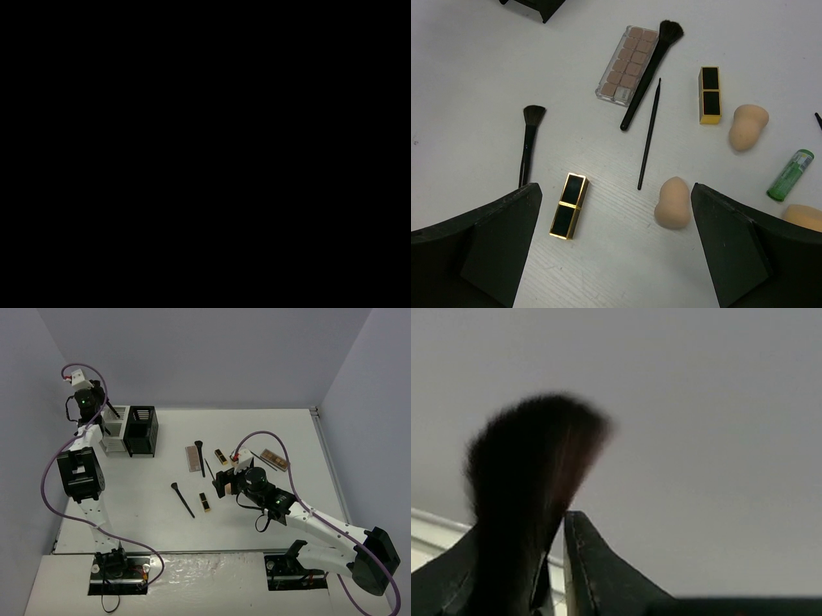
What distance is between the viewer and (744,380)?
25.7 cm

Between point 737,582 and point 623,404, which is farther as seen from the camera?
point 737,582

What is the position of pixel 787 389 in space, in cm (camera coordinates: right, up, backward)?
(8.2, 3.5, -25.8)

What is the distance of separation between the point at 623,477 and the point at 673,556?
0.09 metres

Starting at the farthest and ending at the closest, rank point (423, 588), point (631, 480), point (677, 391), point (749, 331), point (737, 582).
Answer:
point (737, 582)
point (631, 480)
point (677, 391)
point (749, 331)
point (423, 588)

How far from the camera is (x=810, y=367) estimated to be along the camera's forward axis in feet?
0.81

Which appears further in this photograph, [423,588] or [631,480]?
[631,480]

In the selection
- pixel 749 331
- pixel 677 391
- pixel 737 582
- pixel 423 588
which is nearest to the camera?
pixel 423 588

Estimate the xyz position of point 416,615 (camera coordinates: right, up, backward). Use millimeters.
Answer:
(-29, -22, -71)

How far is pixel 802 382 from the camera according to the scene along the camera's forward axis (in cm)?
25.4

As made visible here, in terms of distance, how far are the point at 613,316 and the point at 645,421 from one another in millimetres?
68

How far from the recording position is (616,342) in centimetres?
25.2

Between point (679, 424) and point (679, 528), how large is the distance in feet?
0.32

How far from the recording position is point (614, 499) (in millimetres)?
343

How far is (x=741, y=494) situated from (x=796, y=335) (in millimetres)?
113

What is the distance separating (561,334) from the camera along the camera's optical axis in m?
0.25

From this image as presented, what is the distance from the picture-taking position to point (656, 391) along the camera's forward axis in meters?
0.27

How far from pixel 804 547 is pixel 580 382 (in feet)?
0.62

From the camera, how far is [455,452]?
13.00 inches

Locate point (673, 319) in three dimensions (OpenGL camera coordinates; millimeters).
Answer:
(25, 66, -238)

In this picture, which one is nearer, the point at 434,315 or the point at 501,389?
the point at 434,315

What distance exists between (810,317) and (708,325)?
43 mm

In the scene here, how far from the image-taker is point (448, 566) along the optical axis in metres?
0.10
